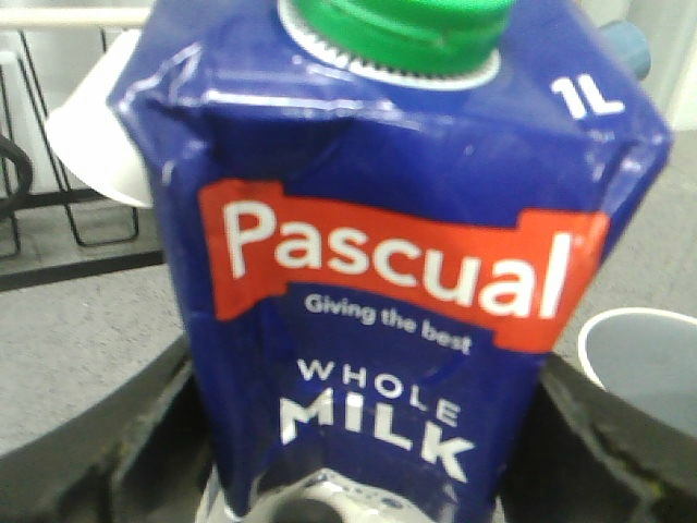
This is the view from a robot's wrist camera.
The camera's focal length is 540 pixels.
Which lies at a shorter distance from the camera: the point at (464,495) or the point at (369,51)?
The point at (369,51)
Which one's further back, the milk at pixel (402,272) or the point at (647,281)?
The point at (647,281)
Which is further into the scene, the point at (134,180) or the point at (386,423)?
The point at (134,180)
